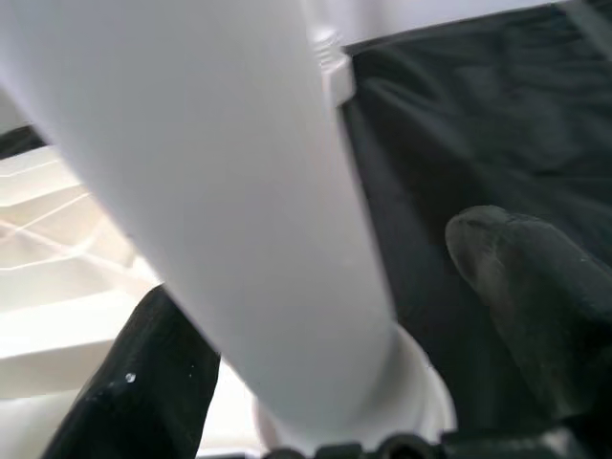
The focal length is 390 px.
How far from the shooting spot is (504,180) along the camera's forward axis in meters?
0.314

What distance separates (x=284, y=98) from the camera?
56 millimetres

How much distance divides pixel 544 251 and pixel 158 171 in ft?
0.228

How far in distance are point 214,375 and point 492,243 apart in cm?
6.4

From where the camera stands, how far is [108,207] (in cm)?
6.1

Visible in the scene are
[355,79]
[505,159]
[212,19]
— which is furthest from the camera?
[355,79]

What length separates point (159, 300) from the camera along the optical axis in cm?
7.2

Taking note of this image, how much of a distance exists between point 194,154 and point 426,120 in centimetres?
37.2

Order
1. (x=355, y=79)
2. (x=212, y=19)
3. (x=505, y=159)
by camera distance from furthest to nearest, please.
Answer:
(x=355, y=79) > (x=505, y=159) > (x=212, y=19)

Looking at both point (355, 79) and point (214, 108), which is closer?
point (214, 108)

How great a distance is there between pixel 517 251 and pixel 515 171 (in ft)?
0.925

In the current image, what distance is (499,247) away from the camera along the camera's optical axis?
0.256 ft

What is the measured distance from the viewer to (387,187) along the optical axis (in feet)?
1.095

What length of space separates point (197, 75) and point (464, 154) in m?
0.333

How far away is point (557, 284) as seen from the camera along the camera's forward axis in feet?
0.212

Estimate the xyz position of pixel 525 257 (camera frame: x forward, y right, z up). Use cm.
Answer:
(7.2, 4.1, -0.6)

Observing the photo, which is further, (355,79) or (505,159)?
(355,79)

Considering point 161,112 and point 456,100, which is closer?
point 161,112

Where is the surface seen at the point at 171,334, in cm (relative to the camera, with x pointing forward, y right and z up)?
(6.9, -2.4, -2.0)

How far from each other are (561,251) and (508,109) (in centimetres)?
36.1

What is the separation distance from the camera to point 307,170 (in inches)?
2.40

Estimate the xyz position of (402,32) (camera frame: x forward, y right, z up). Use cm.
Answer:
(47.9, 11.9, 24.0)

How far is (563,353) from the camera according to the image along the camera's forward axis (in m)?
0.062
